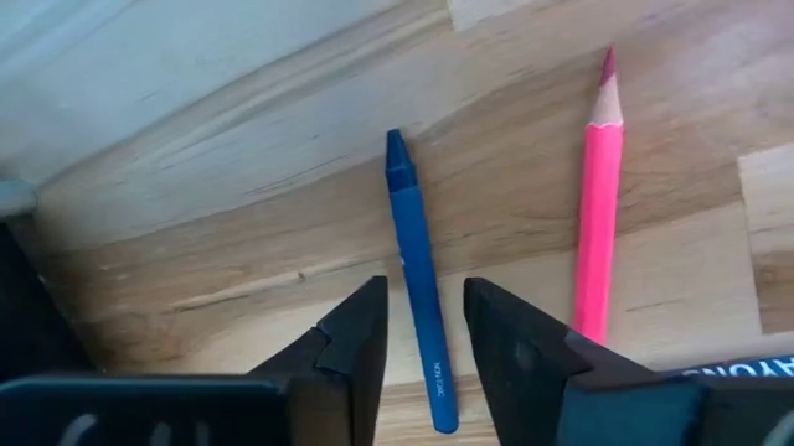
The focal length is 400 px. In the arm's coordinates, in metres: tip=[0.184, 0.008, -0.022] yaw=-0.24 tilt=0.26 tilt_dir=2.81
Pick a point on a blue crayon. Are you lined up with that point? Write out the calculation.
Blue crayon: pixel (416, 285)
Where the gripper would land: (437, 296)
Error right in the picture ≈ -0.004 m
Error up in the picture ≈ 0.006 m
Picture right, in the arm's axes = (cos(yaw), sin(yaw)) = (cos(-0.24), sin(-0.24)) = (0.971, -0.238)
Picture up, in the arm's axes = (-sin(yaw), cos(yaw)) = (0.238, 0.971)
Move = error right × picture right + error up × picture up = -0.004 × (0.971, -0.238) + 0.006 × (0.238, 0.971) = (-0.002, 0.007) m
Goal = tip + move = (0.184, 0.008) + (-0.002, 0.007) = (0.182, 0.015) m
Length of the move = √((-0.002)² + 0.007²) = 0.007 m
Lined up (within 0.02 m)? 0.007 < 0.02, so yes
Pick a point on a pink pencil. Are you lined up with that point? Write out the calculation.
Pink pencil: pixel (596, 212)
Where the gripper would land: (437, 296)
Error right in the picture ≈ 0.035 m
Error up in the picture ≈ 0.028 m
Picture right, in the arm's axes = (cos(yaw), sin(yaw)) = (cos(-0.24), sin(-0.24)) = (0.971, -0.238)
Picture up, in the arm's axes = (-sin(yaw), cos(yaw)) = (0.238, 0.971)
Move = error right × picture right + error up × picture up = 0.035 × (0.971, -0.238) + 0.028 × (0.238, 0.971) = (0.041, 0.019) m
Goal = tip + move = (0.184, 0.008) + (0.041, 0.019) = (0.225, 0.027) m
Length of the move = √(0.041² + 0.019²) = 0.045 m
Lined up (within 0.02 m)? 0.045 ≥ 0.02, so no
